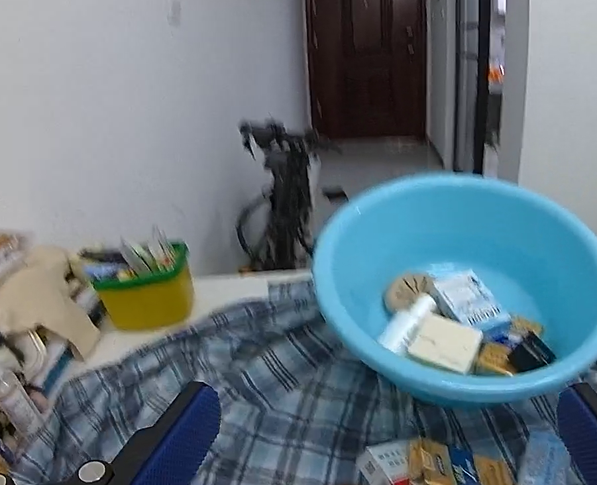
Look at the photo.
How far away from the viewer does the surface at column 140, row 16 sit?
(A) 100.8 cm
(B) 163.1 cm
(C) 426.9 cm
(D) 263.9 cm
A
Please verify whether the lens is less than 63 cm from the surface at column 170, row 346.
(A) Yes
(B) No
A
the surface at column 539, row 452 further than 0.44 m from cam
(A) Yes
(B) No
B
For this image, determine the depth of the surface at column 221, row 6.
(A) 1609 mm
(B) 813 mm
A
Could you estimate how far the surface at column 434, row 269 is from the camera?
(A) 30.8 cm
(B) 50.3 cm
B
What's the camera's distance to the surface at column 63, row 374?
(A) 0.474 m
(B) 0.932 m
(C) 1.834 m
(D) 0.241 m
A
